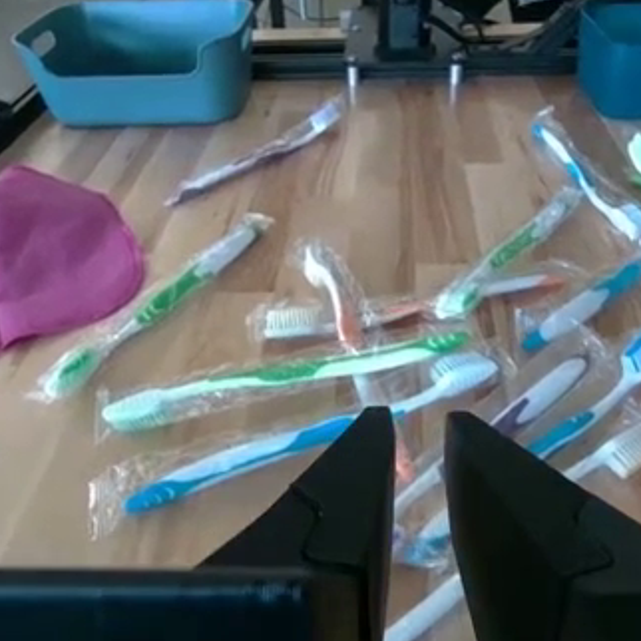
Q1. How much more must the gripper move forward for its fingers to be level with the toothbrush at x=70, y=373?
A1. About 22.1 cm

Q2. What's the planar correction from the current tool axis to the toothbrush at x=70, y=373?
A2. Left: 16.7 cm, then down: 7.9 cm

